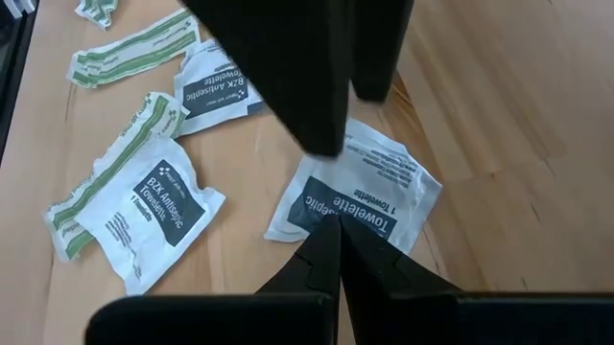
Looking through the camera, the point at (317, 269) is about 7 cm away.
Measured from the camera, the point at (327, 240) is 8 cm away.
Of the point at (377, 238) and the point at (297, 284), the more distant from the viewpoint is the point at (377, 238).
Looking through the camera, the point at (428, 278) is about 6 cm away.
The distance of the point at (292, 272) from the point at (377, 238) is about 3 cm.
